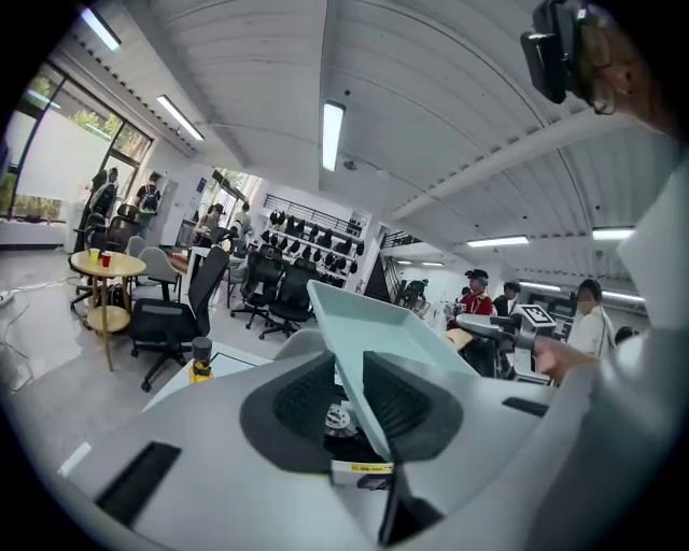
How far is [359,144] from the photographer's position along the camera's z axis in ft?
6.413

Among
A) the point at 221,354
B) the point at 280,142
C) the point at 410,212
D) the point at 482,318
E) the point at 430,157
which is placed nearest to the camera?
the point at 482,318

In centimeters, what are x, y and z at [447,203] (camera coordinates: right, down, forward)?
(182.9, -128.3, 255.3)

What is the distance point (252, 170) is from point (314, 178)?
5.240 feet

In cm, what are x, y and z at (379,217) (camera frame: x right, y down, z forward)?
(79.3, -137.3, 379.8)

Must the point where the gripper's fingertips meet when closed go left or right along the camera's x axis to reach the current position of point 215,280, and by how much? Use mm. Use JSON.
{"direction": "left", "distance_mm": 866}

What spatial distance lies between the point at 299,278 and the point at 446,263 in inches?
196.83

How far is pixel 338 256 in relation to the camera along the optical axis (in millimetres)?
3253

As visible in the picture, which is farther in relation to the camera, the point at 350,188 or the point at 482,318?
the point at 350,188

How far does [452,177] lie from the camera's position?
1.833 m

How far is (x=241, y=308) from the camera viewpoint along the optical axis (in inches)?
94.82

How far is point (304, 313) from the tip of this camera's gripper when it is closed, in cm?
218.0

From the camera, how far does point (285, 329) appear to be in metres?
2.069

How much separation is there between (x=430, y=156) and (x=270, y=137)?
2540mm

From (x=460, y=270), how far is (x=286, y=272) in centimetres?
506.0

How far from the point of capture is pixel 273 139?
2.178m

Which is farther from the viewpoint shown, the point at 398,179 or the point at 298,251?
the point at 298,251

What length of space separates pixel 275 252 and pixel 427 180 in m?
2.512

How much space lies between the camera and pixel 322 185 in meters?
3.526

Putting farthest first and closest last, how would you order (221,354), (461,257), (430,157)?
(461,257)
(430,157)
(221,354)

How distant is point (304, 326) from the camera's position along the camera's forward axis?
2732mm

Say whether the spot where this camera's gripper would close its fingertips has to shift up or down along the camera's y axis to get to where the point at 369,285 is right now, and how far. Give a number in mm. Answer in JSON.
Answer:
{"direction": "down", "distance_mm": 372}

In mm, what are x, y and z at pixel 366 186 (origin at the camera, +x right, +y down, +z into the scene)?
(404, -1804, 3095)

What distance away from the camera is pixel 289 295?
2347 millimetres

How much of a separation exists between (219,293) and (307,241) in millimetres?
1952

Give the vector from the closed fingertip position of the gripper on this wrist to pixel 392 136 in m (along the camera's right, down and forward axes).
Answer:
(0.553, -1.761, 1.499)

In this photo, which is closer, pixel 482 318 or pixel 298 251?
pixel 482 318
